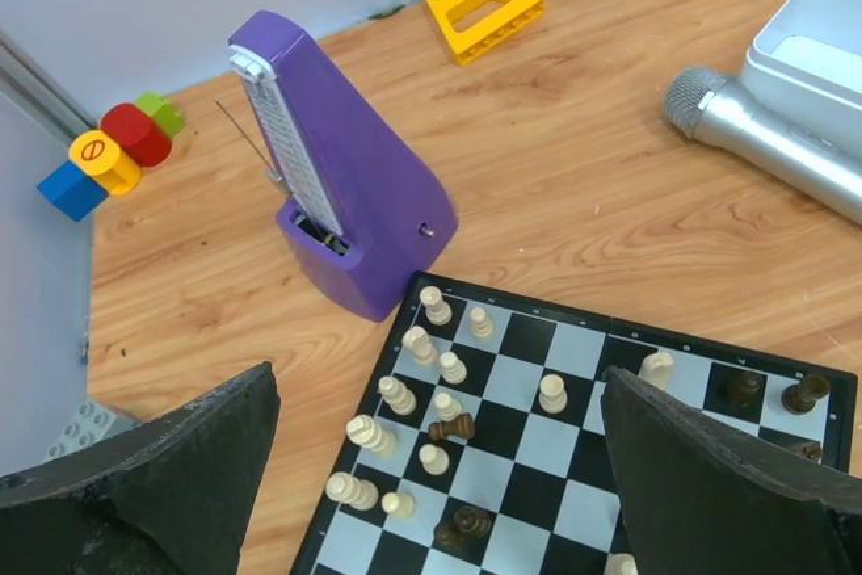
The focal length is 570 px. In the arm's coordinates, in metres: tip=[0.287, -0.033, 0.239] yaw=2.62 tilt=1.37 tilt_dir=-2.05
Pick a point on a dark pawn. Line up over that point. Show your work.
Dark pawn: at (807, 391)
Spot straight below the gripper: (522, 503)
Error right in the image: about 0.159 m
Error up in the image: about 0.049 m
Image right, in the arm's axes = (cos(yaw), sin(yaw)) = (cos(2.62), sin(2.62)) = (-0.867, 0.498)
Image up, in the arm's axes = (-sin(yaw), cos(yaw)) = (-0.498, -0.867)
Move = error right * image right + error up * image up = 0.159 * (-0.867, 0.498) + 0.049 * (-0.498, -0.867) = (-0.162, 0.037) m
Goal = tip + move = (0.287, -0.033) + (-0.162, 0.037) = (0.125, 0.004) m
Length of the move = sqrt((-0.162)^2 + 0.037^2) = 0.166 m
Lined up before moving (within 0.02 m)? 0.166 >= 0.02, so no
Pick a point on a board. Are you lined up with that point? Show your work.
Board: at (374, 573)
Spot straight below the gripper: (522, 503)
Error right in the image: about -0.088 m
Error up in the image: about -0.037 m
Image right, in the arm's axes = (cos(yaw), sin(yaw)) = (cos(2.62), sin(2.62)) = (-0.867, 0.498)
Image up, in the arm's axes = (-sin(yaw), cos(yaw)) = (-0.498, -0.867)
Move = error right * image right + error up * image up = -0.088 * (-0.867, 0.498) + (-0.037) * (-0.498, -0.867) = (0.095, -0.012) m
Goal = tip + move = (0.287, -0.033) + (0.095, -0.012) = (0.382, -0.045) m
Length of the move = sqrt(0.095^2 + (-0.012)^2) = 0.096 m
Lined up (within 0.02 m)? 0.096 >= 0.02, so no
